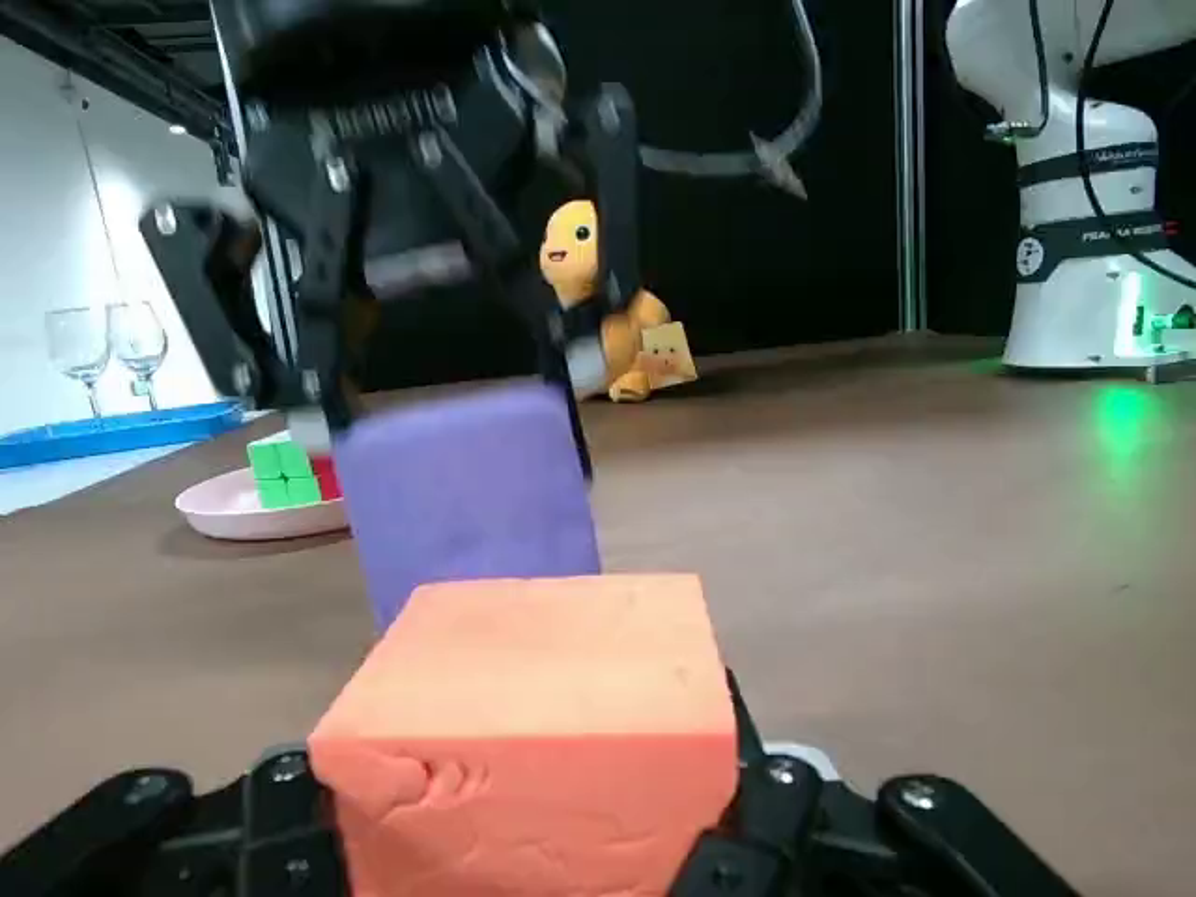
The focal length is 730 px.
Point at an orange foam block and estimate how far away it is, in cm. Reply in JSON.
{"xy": [529, 742], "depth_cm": 9.9}
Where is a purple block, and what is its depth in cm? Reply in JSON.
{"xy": [462, 486], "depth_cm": 18.7}
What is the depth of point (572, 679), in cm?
11.3
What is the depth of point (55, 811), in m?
0.201
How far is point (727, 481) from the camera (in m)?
0.470
